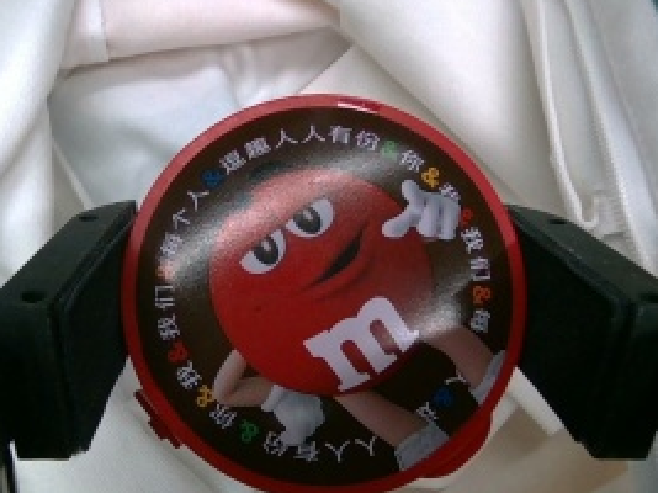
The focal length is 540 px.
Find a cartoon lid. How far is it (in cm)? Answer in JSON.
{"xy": [321, 289], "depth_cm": 8.7}
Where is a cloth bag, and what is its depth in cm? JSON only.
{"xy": [18, 70], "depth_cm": 17.1}
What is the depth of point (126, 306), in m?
0.09
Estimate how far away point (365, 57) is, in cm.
20.8
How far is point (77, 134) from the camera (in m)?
0.21
